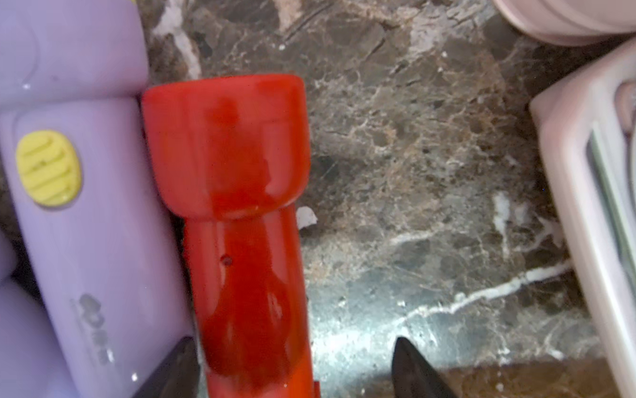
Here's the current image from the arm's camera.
From the lilac flashlight at column 66, row 136 to the red flashlight at column 242, row 185 it is 43 mm.
Measured from the camera, the red flashlight at column 242, row 185 is 76 mm away.
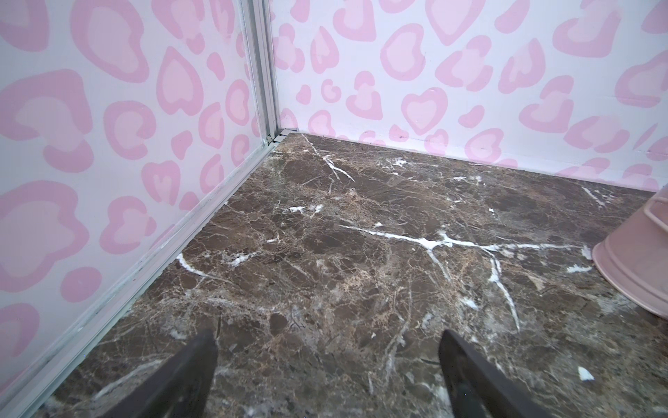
From the spot at pixel column 98, row 186 to the spot at pixel column 429, row 317 it is 347 mm.
Measured from the camera, the spot at pixel column 98, row 186 is 242 mm away.
